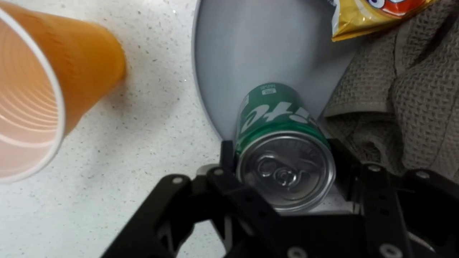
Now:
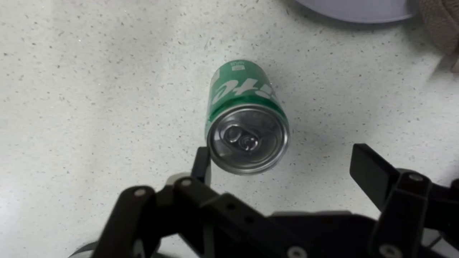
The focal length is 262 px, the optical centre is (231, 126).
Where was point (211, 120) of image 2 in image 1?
moved
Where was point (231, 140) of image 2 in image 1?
moved
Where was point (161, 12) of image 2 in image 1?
[134, 149]
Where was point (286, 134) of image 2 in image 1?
moved
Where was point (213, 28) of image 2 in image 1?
[177, 167]
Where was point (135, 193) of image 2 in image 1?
on the gripper
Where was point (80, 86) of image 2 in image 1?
[51, 189]
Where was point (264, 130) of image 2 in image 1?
moved
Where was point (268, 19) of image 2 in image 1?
hidden
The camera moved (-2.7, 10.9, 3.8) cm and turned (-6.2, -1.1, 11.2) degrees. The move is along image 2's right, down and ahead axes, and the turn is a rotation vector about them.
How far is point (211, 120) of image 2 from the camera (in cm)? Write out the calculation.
Match in image 1: it moved, so can't triangulate
Depth: about 16.2 cm
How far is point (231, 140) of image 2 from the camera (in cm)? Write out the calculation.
Match in image 1: it moved, so can't triangulate
Depth: about 16.6 cm
